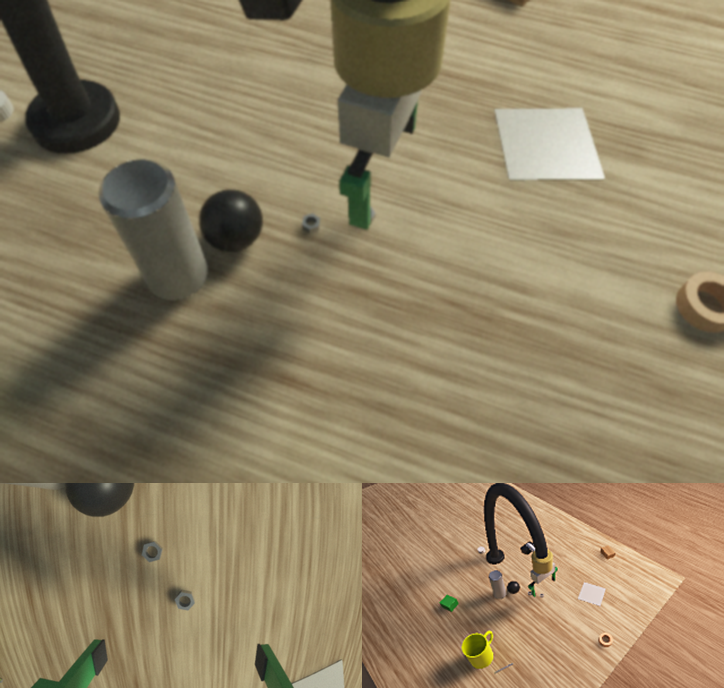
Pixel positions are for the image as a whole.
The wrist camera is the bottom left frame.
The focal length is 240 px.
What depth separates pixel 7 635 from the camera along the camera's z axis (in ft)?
0.82

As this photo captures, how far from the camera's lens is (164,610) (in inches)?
8.94

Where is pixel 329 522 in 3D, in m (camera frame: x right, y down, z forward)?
(0.142, -0.061, 0.194)

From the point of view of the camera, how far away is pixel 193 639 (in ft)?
0.77

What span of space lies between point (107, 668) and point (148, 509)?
0.18 meters

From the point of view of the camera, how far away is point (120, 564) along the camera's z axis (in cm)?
21.7

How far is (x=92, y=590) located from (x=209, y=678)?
0.15 metres

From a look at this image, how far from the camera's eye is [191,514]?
20.1cm

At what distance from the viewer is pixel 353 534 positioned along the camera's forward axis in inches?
7.66

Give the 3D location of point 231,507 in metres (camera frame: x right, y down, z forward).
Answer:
(0.044, -0.068, 0.198)

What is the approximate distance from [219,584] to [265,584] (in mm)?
43

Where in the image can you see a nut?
(182,605)

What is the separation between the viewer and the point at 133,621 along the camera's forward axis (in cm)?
23.3

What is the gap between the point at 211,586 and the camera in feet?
0.71
